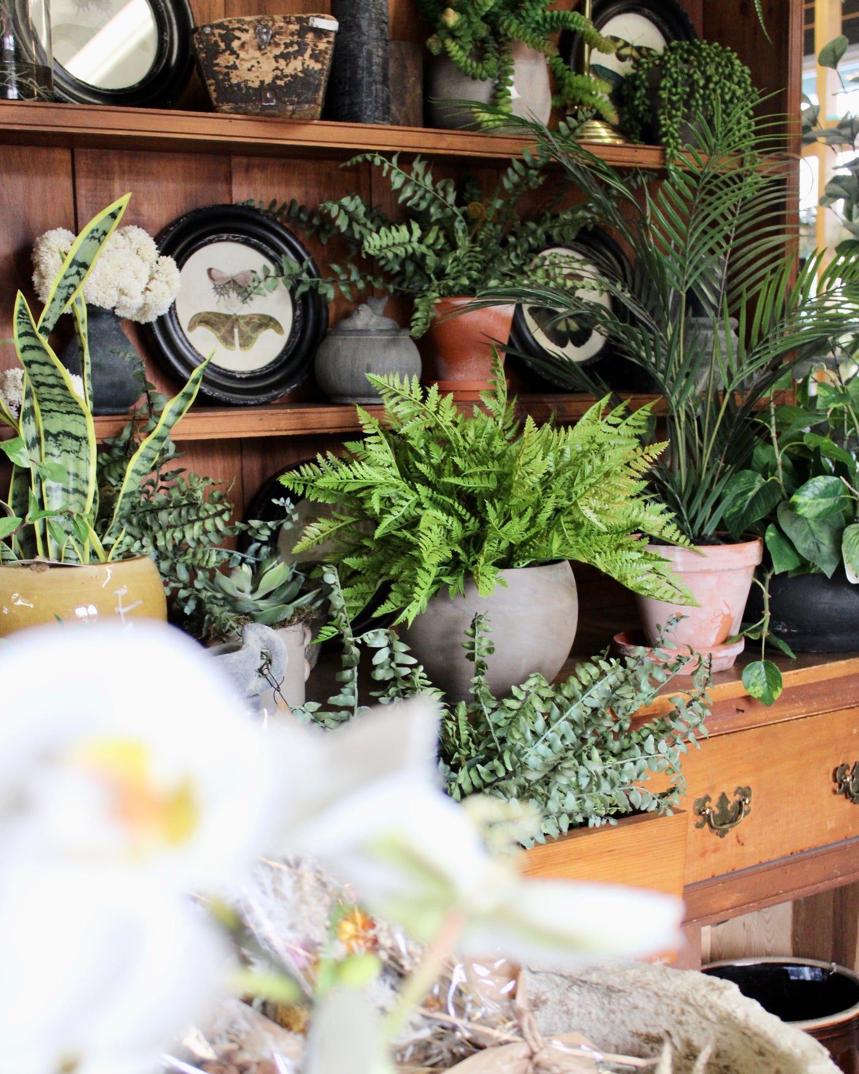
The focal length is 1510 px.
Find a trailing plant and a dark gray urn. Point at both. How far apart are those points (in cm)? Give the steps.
Trailing plant: at (542, 727), depth: about 175.8 cm
Dark gray urn: at (108, 363), depth: about 203.6 cm
Difference across the image: about 72.6 cm
Depth difference = 203.6 - 175.8 = 27.8 cm
Straight-line distance = sqrt(difference across the image^2 + depth difference^2) = sqrt(72.6^2 + 27.8^2) = 77.7 cm
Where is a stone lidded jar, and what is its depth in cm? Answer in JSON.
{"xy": [364, 354], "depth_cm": 216.9}
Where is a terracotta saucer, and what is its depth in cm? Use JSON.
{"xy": [691, 663], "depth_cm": 203.6}
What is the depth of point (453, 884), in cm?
87.5
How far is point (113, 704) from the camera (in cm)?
86.8
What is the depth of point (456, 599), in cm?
187.9
